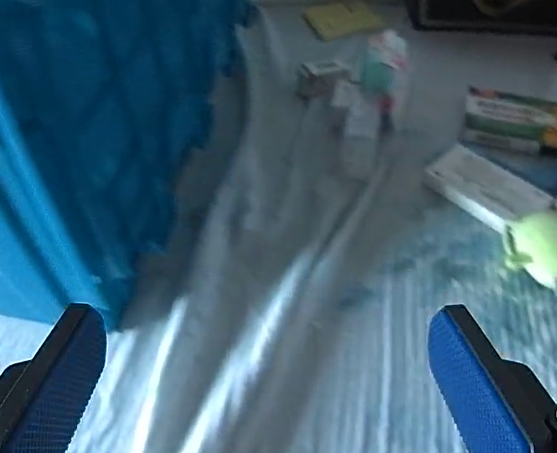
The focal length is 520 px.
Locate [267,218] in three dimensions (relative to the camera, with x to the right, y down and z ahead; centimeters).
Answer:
(-1.0, -0.7, 47.0)

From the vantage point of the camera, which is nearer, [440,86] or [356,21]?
[440,86]

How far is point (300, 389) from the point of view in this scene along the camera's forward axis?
366 millimetres

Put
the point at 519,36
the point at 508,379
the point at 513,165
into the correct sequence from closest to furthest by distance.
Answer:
the point at 508,379, the point at 513,165, the point at 519,36

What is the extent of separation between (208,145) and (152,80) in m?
0.24

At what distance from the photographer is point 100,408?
364mm

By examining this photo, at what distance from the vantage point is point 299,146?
0.54 meters

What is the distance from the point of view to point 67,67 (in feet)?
0.74

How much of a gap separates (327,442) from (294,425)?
0.03 m

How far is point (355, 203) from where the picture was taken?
47.7 cm

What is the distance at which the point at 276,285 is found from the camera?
1.383 feet

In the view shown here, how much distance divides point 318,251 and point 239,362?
0.392 ft

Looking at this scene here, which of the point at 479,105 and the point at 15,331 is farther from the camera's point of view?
the point at 479,105

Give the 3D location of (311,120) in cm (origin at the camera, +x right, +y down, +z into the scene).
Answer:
(3.7, -11.9, 57.0)

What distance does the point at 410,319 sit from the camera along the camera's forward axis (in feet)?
1.31

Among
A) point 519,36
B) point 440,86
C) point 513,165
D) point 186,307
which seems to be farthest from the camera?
point 519,36

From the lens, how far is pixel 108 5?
251 mm

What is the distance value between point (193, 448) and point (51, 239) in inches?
6.68

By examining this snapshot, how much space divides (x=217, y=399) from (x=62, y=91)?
0.778 ft

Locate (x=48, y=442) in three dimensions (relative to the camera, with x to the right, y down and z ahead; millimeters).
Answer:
(-42, 41, 82)

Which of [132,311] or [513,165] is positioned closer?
[132,311]

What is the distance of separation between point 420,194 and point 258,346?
223 millimetres

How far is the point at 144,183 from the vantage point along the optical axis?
1.087 feet
